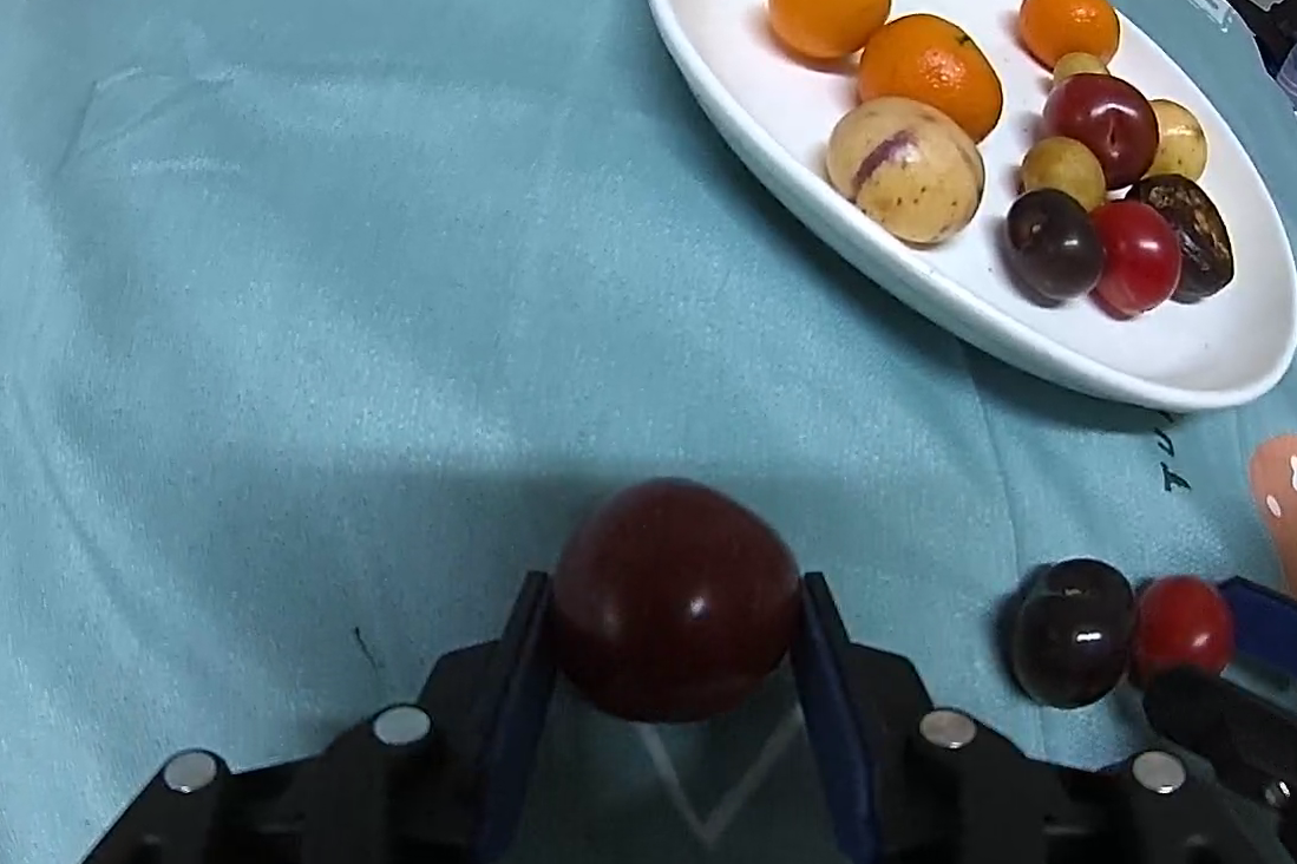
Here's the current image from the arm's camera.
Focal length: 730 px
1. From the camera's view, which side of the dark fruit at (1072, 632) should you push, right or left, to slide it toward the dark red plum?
Right
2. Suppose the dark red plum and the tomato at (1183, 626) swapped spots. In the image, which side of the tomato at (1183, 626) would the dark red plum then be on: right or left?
Right
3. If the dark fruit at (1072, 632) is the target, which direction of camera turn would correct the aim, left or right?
Right
